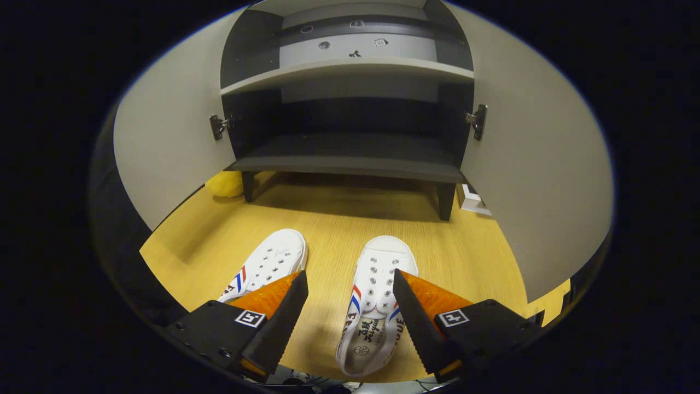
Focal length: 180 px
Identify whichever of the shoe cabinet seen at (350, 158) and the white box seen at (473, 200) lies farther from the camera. white box
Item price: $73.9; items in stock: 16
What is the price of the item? The item's price is $73.9.
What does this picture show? A fisheye view of two white sneakers on a light wooden surface in front of a cabinet with its doors open, with black and orange gripper jaws in the foreground.
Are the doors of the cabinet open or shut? Wide open
